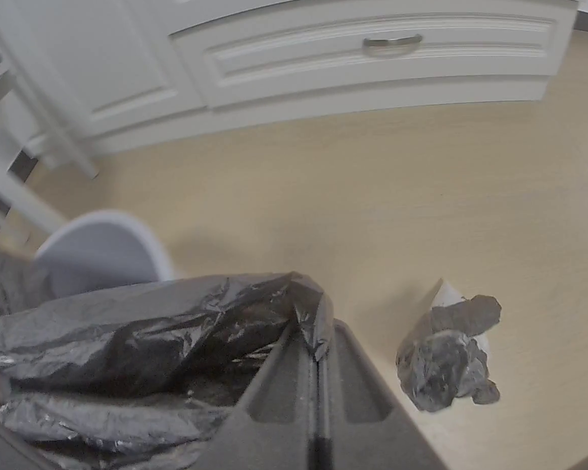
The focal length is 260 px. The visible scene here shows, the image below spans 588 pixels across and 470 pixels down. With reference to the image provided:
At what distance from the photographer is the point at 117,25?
0.338 m

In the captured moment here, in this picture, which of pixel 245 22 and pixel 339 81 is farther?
pixel 339 81

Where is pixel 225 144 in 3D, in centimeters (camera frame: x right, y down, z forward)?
(-16.2, -20.5, 57.4)

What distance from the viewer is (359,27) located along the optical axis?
343 millimetres

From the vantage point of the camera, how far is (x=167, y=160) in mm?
598

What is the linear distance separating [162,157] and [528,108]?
0.900 metres

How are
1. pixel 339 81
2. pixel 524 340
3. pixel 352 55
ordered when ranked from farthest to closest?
pixel 339 81
pixel 352 55
pixel 524 340

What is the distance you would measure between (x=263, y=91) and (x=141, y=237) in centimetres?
42.1

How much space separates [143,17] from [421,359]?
61.1 centimetres

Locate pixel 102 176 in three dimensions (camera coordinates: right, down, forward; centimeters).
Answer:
(-55.1, -14.5, 64.4)

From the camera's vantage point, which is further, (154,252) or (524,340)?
(524,340)

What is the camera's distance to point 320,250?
405 mm

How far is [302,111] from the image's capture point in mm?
530

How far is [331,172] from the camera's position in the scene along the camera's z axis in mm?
466

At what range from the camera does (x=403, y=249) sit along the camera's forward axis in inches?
14.65

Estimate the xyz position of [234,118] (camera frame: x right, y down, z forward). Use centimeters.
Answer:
(-14.2, -26.5, 56.0)

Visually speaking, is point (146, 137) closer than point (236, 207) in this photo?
No

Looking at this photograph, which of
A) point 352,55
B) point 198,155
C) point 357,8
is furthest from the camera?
point 198,155

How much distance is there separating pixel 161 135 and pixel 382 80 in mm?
556

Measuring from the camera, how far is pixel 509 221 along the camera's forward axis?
0.338 meters

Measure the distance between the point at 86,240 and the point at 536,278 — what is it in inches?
21.85

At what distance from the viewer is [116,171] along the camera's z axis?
0.639 m

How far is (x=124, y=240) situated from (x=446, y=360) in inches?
10.69
